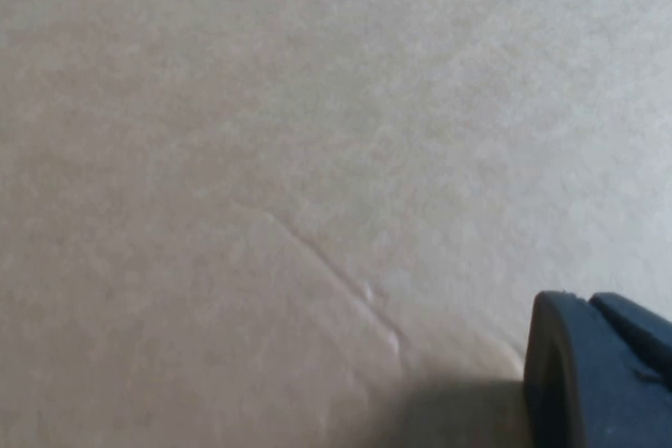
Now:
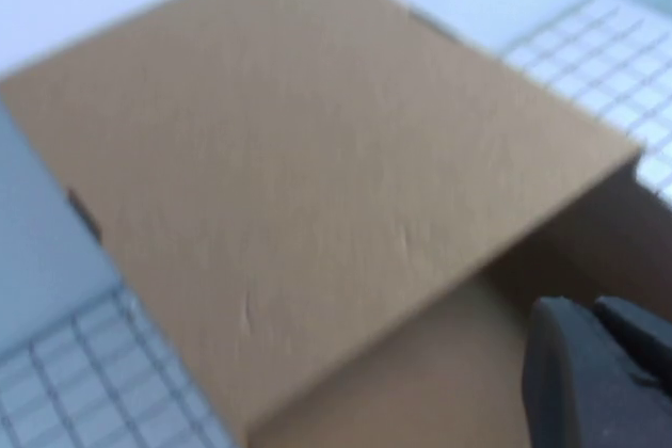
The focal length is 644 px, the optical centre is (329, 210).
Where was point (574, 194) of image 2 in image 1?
out of view
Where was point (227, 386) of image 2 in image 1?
out of view
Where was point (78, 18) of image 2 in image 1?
out of view
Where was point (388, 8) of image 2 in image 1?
out of view
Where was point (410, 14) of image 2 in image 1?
out of view
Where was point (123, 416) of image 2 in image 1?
out of view
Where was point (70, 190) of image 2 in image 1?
out of view
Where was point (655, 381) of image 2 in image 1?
on the gripper
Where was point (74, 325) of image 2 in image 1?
out of view
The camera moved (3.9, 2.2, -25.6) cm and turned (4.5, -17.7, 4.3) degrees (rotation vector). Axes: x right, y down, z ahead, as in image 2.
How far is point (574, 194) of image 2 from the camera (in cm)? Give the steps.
In image 1: out of view, so can't triangulate
Depth: about 34.6 cm
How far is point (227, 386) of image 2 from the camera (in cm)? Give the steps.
In image 1: out of view, so can't triangulate
Depth: about 30.0 cm
